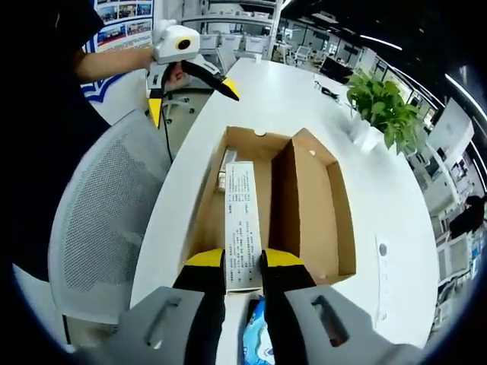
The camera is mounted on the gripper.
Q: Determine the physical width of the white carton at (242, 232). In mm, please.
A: 27 mm.
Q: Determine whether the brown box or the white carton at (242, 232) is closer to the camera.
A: The white carton.
